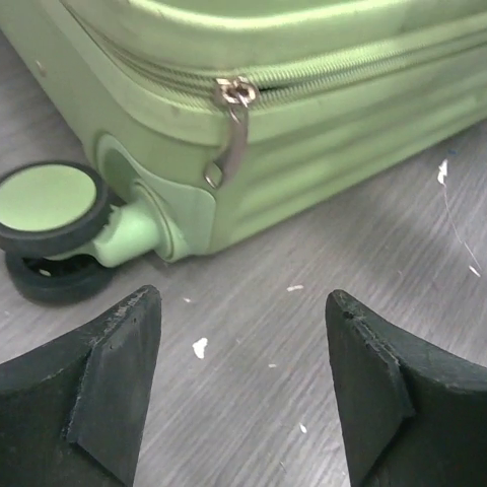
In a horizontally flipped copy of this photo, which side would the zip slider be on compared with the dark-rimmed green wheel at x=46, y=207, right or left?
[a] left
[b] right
a
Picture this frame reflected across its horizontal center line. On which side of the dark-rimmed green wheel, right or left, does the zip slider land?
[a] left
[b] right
b
